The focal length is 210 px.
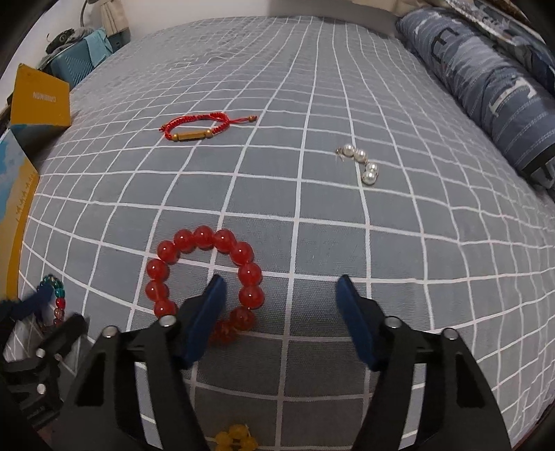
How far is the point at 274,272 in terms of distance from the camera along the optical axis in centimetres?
12.4

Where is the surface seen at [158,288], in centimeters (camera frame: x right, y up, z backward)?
(-7.5, -3.8, -10.8)

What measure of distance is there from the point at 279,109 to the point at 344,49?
514 mm

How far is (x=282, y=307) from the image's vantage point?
0.11m

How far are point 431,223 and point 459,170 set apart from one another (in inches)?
4.60

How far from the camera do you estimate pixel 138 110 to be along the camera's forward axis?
0.781 ft

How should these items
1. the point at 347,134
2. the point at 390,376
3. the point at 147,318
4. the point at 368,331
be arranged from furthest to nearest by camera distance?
the point at 347,134 → the point at 147,318 → the point at 368,331 → the point at 390,376

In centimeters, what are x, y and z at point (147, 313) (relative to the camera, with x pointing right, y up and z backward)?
(-8.4, -5.4, -10.5)

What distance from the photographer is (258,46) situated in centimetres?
44.0

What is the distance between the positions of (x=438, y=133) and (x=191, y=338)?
1.184 feet

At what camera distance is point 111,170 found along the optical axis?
16.3 centimetres

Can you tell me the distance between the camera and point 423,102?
1.011 feet

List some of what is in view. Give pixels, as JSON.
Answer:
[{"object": "red bead bracelet", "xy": [205, 281]}]

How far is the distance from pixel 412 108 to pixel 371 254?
314 mm

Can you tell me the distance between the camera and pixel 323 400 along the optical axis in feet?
0.29

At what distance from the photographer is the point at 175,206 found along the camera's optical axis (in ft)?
0.47

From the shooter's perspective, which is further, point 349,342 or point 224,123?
point 224,123

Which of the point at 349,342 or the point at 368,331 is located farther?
the point at 349,342
